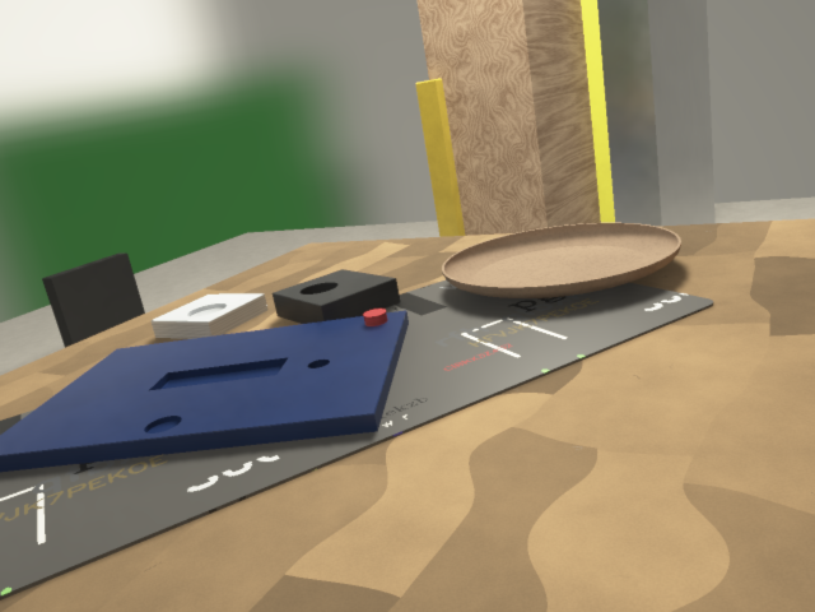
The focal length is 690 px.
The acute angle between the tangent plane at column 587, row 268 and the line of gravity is 90 degrees.
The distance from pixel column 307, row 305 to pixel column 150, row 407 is 146 mm.
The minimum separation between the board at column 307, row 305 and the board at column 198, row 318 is 25 mm.
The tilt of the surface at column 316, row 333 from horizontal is 0 degrees.
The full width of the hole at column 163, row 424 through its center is 19 mm.
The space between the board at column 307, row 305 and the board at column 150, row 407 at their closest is 5 mm.
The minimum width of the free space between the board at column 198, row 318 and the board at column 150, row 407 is 26 mm.
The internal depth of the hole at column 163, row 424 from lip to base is 3 mm.
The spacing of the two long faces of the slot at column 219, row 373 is 26 mm.
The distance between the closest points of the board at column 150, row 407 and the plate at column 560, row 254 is 44 mm.
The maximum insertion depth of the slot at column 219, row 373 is 5 mm.
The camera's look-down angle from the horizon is 17 degrees.
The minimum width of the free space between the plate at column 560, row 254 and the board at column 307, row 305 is 35 mm.
